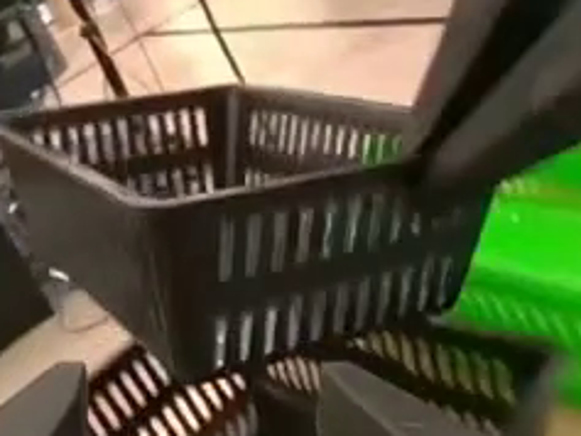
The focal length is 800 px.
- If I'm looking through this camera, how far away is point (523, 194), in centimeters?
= 38.9
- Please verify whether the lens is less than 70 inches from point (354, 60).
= nope
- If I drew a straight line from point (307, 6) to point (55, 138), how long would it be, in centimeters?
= 448.6
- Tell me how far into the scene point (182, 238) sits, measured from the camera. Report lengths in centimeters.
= 17.8
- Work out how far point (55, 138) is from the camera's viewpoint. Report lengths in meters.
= 0.299
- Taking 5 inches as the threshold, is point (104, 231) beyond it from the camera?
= yep
